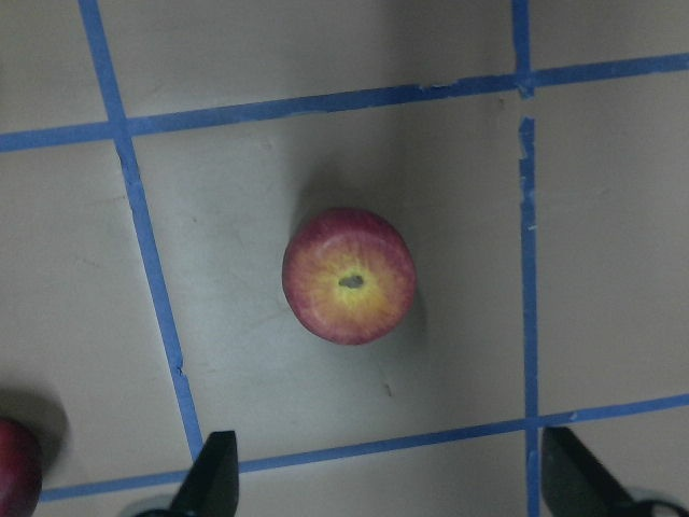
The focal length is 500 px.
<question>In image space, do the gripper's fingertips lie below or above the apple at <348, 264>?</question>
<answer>The gripper's fingertips appear below the apple at <348, 264> in the image.</answer>
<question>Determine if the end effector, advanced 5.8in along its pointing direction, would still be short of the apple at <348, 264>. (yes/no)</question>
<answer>No</answer>
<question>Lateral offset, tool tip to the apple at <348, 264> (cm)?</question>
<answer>I'd say 1.3cm left.</answer>
